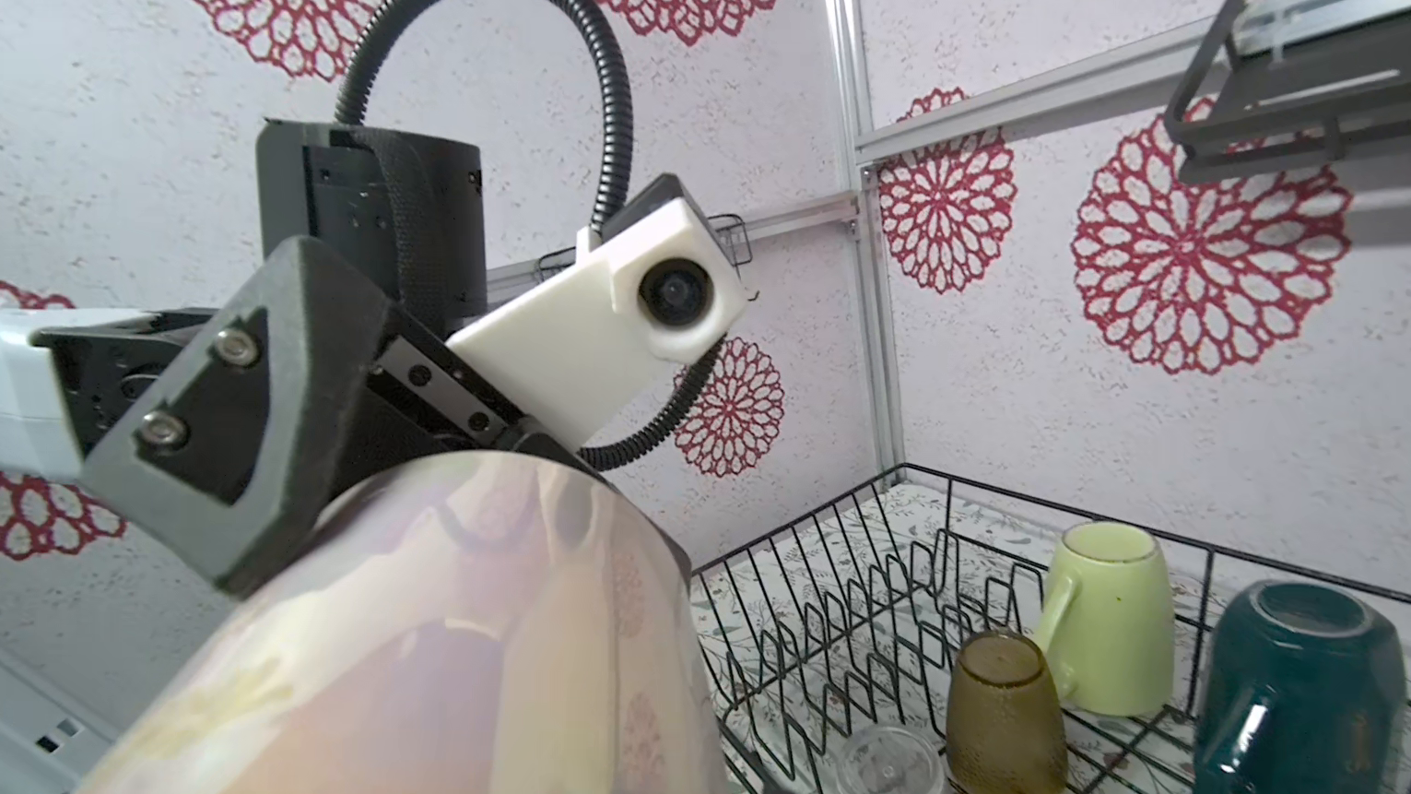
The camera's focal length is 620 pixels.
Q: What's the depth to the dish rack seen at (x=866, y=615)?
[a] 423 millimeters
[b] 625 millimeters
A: b
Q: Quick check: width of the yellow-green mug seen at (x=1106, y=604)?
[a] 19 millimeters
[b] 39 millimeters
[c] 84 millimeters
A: c
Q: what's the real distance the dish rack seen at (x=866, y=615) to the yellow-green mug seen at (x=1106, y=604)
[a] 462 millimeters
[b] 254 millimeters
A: b
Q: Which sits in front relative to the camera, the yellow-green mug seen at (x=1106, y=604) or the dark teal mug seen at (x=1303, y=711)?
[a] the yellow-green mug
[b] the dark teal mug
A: b
